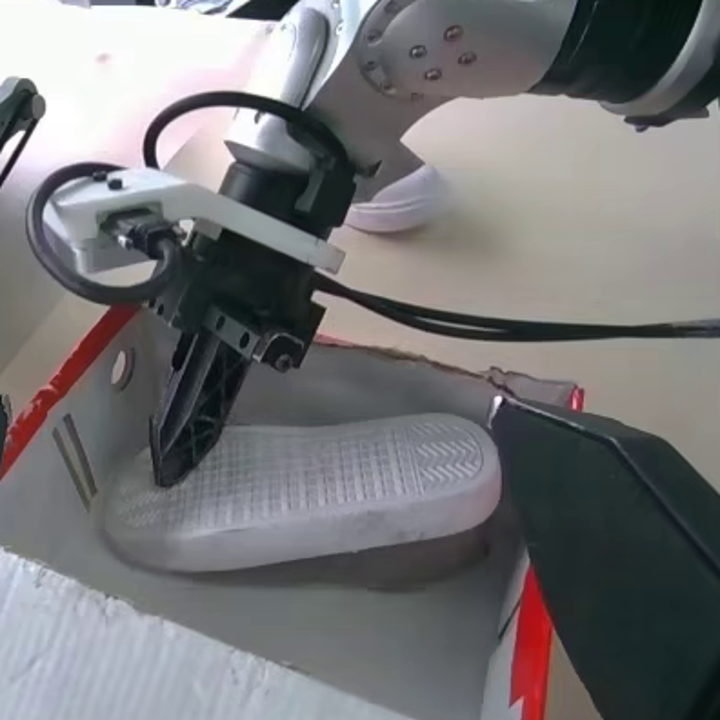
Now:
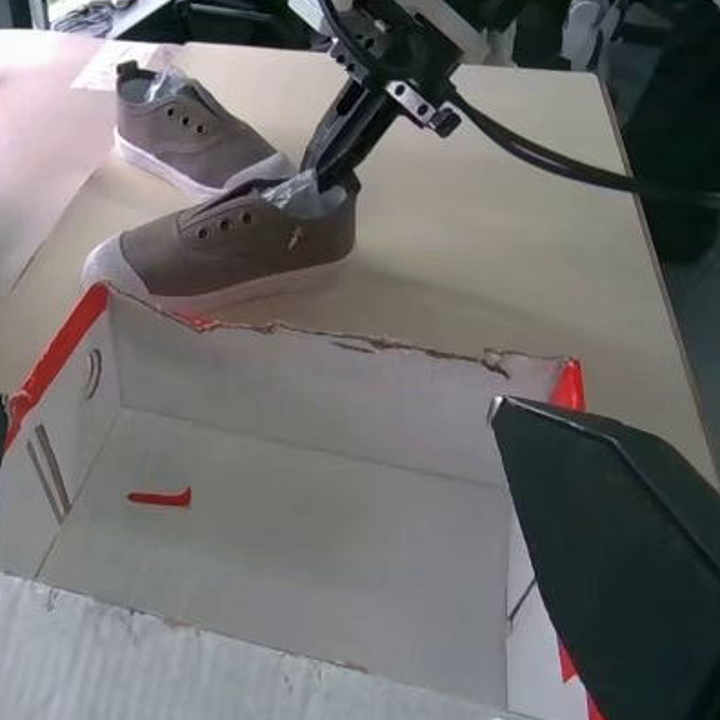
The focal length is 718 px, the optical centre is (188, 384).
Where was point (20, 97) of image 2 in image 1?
[126, 72]
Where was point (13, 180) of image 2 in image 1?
[111, 151]
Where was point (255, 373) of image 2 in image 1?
hidden
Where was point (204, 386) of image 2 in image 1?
hidden
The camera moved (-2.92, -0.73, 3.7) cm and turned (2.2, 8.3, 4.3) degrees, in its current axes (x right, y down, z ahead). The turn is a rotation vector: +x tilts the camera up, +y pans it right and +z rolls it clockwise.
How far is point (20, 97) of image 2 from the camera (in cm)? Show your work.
Same point in image 1: (126, 72)
Lens distortion: small
Corrected for the turn = (126, 72) rotated by (-2.2, -8.3, -4.3) degrees = (-2, 106)
Shift in x = -2 − 20 = -22 px
Pixels from centre = -2 − 188 = -190 px
Depth = (focal length × move right − pixels from centre × move ahead) ÷ shift = (718 × (-2.92) − (-190) × 3.7) ÷ (-22) = (-2096.56 − (-703)) ÷ (-22) = -1393.56 ÷ (-22) = 63.3 cm
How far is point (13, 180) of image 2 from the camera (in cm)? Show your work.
Same point in image 1: (111, 151)
Lens distortion: small
Corrected for the turn = (111, 151) rotated by (-2.2, -8.3, -4.3) degrees = (-12, 185)
Shift in x = -12 − 13 = -25 px
Pixels from centre = -12 − 188 = -200 px
Depth = (focal length × move right − pixels from centre × move ahead) ÷ shift = (718 × (-2.92) − (-200) × 3.7) ÷ (-25) = (-2096.56 − (-740)) ÷ (-25) = -1356.56 ÷ (-25) = 54.3 cm
